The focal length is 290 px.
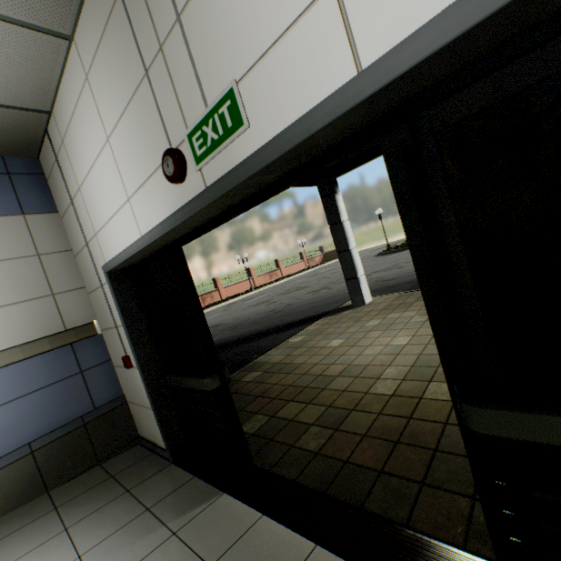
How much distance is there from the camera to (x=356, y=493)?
207 centimetres

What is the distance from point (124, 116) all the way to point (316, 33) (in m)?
1.64

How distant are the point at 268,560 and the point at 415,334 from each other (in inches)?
147

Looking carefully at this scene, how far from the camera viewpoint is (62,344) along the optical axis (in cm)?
344

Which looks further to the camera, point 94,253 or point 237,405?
point 237,405

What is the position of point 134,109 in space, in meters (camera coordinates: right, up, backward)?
(-1.00, 1.17, -1.99)

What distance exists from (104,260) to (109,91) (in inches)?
64.2

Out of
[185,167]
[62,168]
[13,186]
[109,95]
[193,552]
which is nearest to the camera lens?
[185,167]

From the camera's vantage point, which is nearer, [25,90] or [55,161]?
[25,90]

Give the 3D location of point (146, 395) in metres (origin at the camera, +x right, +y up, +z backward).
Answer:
(-1.51, -1.30, -3.28)

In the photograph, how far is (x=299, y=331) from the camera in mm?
7105

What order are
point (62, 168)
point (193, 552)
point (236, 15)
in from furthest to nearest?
point (62, 168) > point (193, 552) > point (236, 15)

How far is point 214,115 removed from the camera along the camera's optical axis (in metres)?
1.50

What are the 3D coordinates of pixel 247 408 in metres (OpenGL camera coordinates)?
(-0.43, -1.72, -3.87)

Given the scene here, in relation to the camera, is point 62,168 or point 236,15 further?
point 62,168

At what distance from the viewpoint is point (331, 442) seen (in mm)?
2690

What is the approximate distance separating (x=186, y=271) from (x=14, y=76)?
2.16m

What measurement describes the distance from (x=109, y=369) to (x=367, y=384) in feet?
10.8

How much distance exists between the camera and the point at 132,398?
12.0 feet

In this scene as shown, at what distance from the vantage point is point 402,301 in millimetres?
6862

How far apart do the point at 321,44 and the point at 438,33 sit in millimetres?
422

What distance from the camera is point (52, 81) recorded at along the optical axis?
2.60m

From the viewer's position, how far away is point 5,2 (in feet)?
6.23
